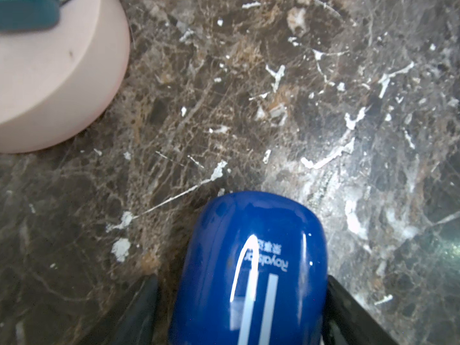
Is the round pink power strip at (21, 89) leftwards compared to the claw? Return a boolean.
True
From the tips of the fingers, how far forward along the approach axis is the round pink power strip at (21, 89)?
2 centimetres.
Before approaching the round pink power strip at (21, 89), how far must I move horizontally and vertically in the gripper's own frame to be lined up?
Left by 8 centimetres; up by 8 centimetres.
